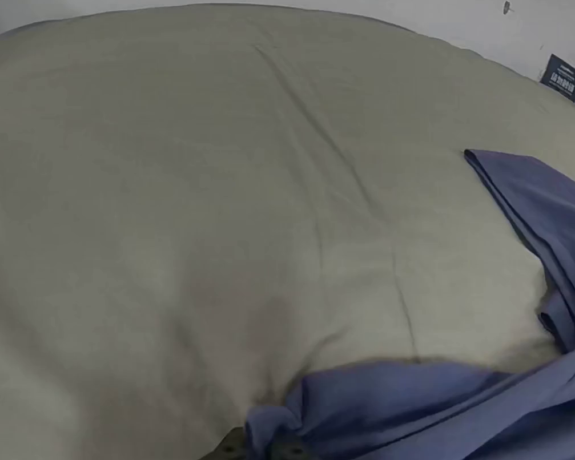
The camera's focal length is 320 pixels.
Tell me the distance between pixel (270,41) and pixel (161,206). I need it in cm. 32.9 centimetres.
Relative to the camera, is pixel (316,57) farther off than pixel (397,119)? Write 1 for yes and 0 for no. 1
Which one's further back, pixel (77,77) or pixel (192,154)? Pixel (77,77).
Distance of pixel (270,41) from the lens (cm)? 38.0 centimetres.
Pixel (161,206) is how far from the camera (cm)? 15.1 centimetres.
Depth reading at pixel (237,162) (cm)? 17.7 centimetres.
